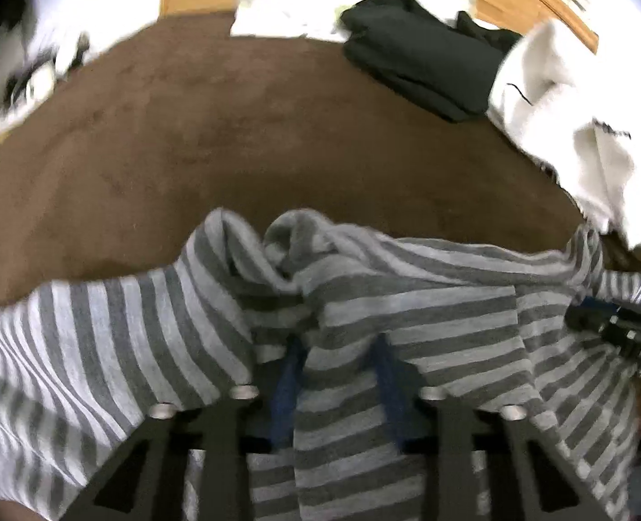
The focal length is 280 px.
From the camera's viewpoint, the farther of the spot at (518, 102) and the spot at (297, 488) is the spot at (518, 102).
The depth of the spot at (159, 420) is 6.2 cm.
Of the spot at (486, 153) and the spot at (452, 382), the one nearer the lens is the spot at (452, 382).
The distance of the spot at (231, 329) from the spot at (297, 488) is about 7.5 cm.
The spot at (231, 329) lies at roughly 11.3 cm from the camera.
